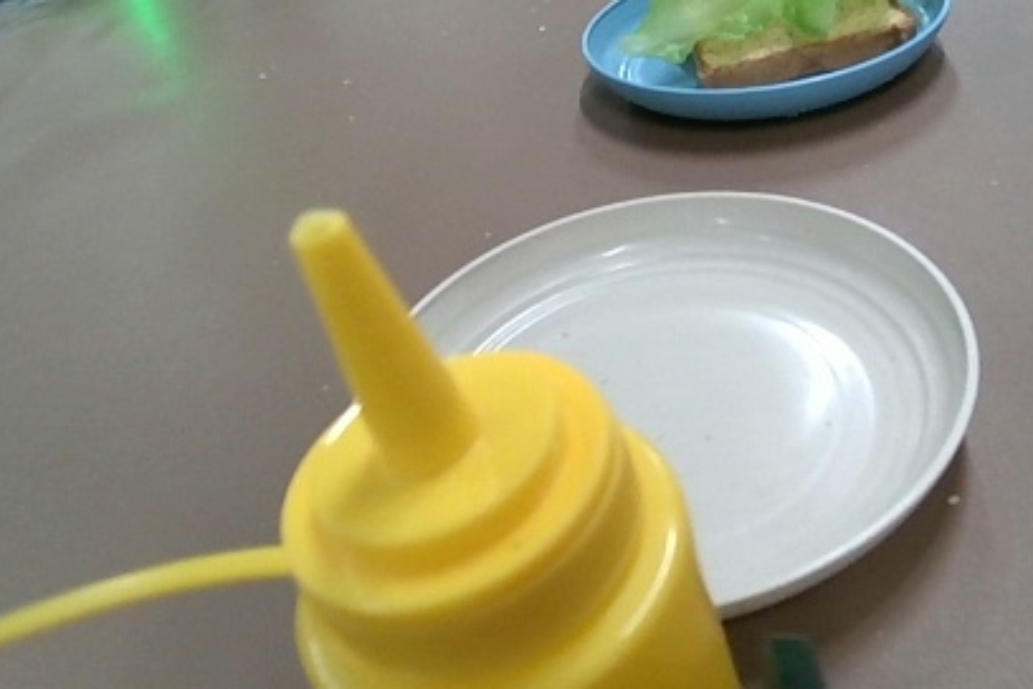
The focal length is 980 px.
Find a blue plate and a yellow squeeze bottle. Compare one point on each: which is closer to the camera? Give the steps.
Blue plate: at (662, 84), depth ~ 51.5 cm
Yellow squeeze bottle: at (515, 642), depth ~ 10.0 cm
Comparison: 10.0 < 51.5
Answer: yellow squeeze bottle
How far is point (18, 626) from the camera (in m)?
0.259
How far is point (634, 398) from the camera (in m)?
0.331
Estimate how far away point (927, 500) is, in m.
0.285
